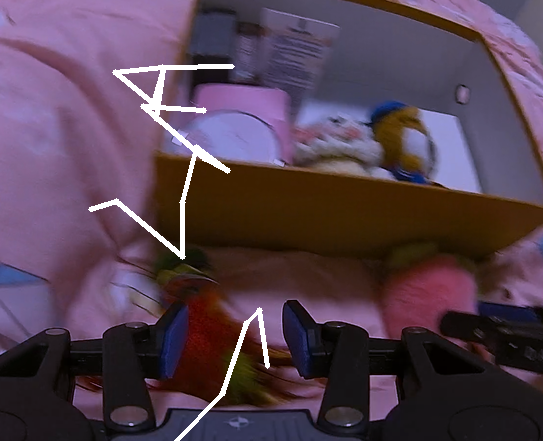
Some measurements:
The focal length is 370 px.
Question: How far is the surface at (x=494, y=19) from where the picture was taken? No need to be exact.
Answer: 943 mm.

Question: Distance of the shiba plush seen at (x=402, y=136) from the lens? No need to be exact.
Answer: 280 mm.

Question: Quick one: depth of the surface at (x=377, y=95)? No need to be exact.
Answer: 388 mm.

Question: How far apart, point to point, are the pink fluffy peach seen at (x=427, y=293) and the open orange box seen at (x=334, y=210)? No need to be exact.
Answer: 96 mm.

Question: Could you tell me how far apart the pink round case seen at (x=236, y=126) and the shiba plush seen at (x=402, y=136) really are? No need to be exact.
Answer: 136 mm.

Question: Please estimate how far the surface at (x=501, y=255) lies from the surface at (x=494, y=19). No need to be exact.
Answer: 1120 mm.

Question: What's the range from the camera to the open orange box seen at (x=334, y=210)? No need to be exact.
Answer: 226 mm.

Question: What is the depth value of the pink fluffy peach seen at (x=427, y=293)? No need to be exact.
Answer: 244 mm.

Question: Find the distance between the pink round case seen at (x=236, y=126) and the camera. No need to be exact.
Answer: 244 mm.

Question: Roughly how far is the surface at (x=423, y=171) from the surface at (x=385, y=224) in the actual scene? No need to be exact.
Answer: 72 mm.

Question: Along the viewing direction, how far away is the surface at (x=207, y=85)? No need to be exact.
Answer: 279 mm.

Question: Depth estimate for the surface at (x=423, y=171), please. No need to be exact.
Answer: 277 mm.

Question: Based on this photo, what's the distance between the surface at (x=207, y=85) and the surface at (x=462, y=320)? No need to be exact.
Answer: 257 mm.

